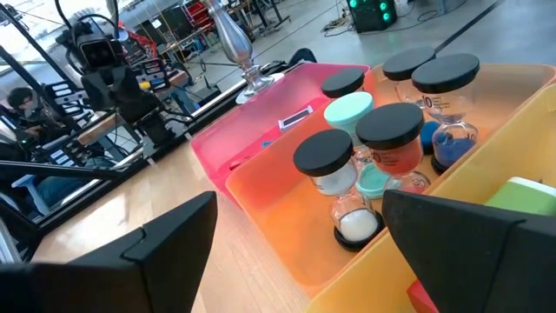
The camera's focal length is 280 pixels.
Input: Is the gripper going to be short of the orange tray at (279, 198) even after moving 6 in in the direction it points? Yes or no?
Output: yes
Input: How far should the hand move laterally to line up with the orange tray at (279, 198)?
Output: left: 0.3 in
